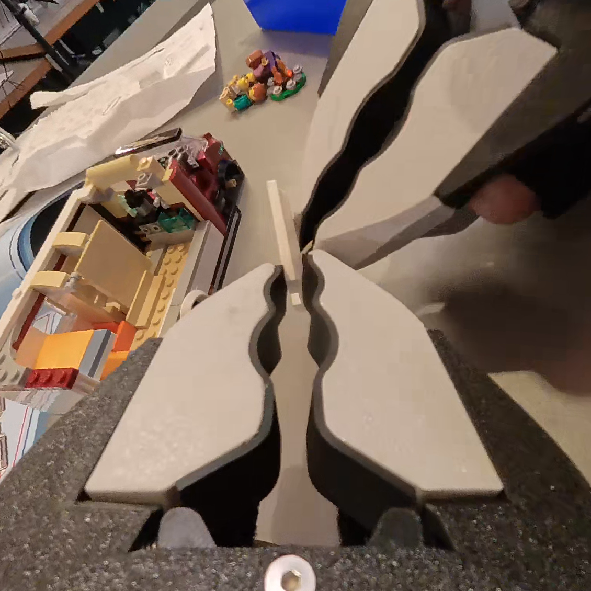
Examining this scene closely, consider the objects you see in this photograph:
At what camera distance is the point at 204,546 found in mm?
56

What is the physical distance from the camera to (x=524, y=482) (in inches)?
2.56

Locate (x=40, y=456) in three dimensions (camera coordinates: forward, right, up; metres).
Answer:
(0.068, -0.042, -0.026)

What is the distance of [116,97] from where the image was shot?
1.552 ft

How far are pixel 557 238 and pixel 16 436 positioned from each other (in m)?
0.296

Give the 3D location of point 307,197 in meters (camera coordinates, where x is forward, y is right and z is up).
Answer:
(0.144, 0.004, 0.034)

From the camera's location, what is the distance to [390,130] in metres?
0.140

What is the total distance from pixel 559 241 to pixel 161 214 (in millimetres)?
196

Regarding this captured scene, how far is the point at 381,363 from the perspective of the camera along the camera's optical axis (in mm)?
87

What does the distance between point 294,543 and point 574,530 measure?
11.8cm

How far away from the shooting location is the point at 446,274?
7.37 inches

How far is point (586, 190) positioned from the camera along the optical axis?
119 millimetres

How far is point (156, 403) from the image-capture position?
0.255 ft
